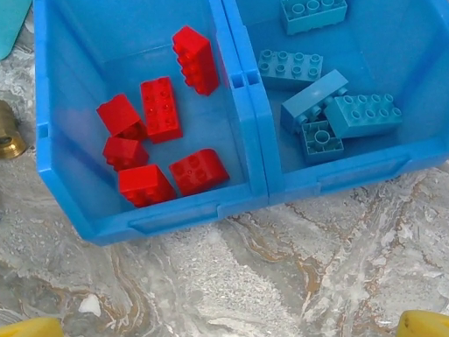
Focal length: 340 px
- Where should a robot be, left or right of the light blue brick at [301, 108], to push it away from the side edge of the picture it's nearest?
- Right.
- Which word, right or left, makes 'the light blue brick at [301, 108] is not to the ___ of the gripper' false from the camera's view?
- Right.
